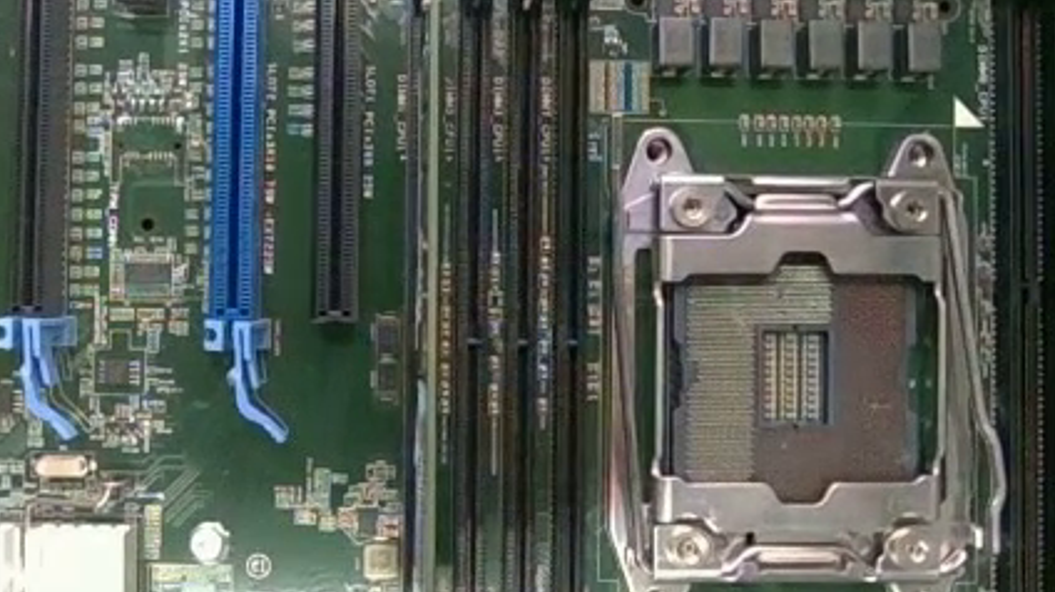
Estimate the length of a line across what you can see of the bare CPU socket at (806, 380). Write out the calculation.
Real span ≈ 8.2 cm
Edges: (806, 180), (806, 580)
Span in pixels = 580 - 180 = 400 px
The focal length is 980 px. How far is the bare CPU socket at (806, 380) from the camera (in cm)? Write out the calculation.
Depth = focal length · real span / span in pixels = 980 · 8.2 / 400 = 20.1 cm
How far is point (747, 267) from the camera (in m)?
0.199
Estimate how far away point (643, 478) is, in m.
0.202
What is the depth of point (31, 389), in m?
0.189
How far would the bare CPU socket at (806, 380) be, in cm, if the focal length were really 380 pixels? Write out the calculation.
Depth = focal length · real span / span in pixels = 380 · 8.2 / 400 = 7.8 cm
